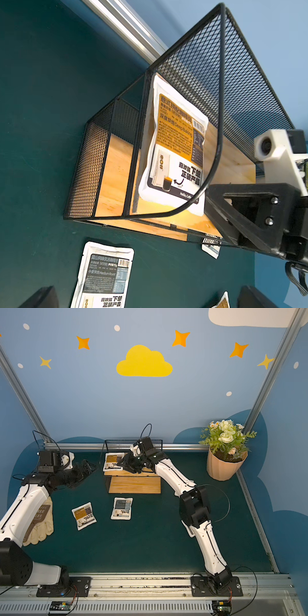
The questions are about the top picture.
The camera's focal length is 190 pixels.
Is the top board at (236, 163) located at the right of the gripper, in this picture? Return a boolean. True
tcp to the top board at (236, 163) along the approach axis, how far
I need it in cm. 22.8cm
